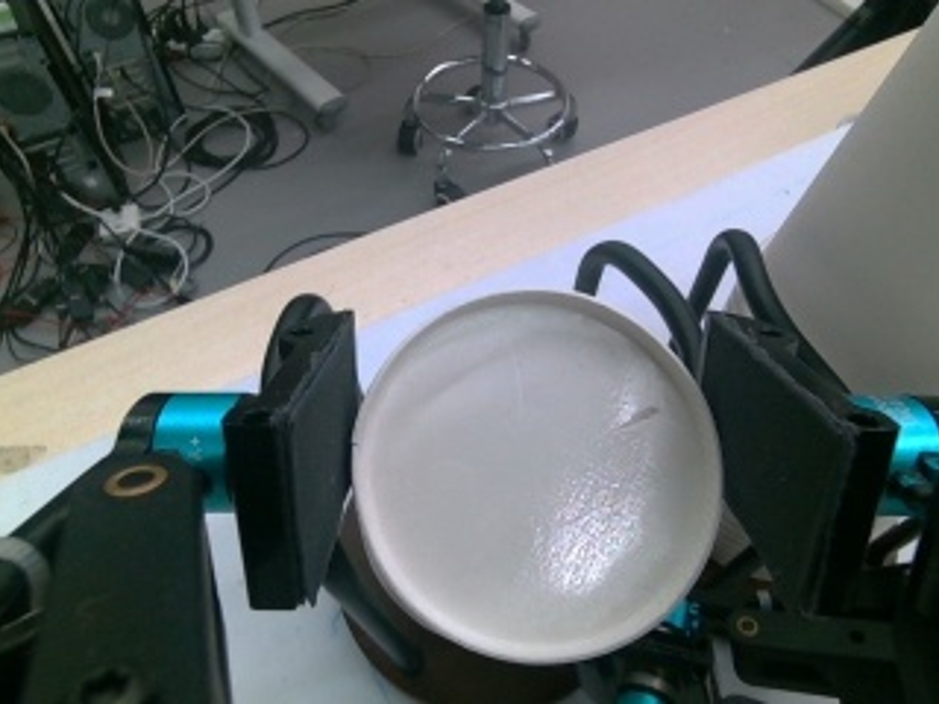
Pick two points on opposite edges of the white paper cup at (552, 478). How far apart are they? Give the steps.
True size ≈ 5.3 cm
Opposite edges: (356, 478), (720, 478)
Size in pixels = 720 - 356 = 364 px
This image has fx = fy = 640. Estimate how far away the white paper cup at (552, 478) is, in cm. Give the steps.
Depth = focal length · true size / size in pixels = 640 · 5.3 / 364 = 9.3 cm
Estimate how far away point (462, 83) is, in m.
1.484
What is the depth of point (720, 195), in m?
0.358
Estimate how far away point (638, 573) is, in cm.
8.8
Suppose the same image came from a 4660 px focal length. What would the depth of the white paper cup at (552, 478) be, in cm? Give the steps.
Depth = focal length · true size / size in pixels = 4660 · 5.3 / 364 = 67.9 cm
